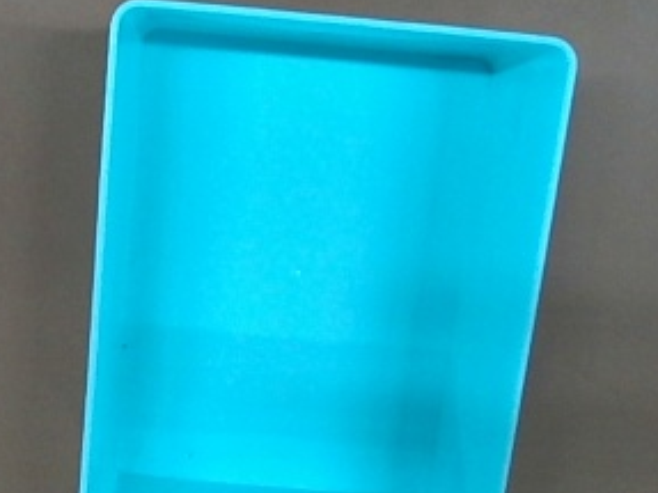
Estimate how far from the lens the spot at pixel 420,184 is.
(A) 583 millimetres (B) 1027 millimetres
A

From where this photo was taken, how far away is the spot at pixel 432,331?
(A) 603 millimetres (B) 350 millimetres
A

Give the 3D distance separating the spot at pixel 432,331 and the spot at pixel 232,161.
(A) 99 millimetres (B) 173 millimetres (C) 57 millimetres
B

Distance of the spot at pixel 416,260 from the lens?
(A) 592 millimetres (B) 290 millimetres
A

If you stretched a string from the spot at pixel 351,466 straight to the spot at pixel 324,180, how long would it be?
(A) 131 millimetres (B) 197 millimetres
B

